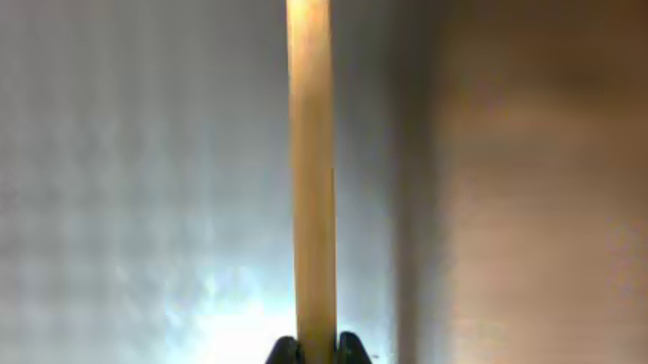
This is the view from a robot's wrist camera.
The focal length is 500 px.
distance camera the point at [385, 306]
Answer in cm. 17.7
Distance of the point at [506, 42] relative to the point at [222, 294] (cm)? 13.3
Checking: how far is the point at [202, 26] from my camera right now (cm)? 17.6
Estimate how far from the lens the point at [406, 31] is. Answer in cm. 17.0
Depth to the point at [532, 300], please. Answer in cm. 17.5
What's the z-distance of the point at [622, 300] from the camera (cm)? 17.2
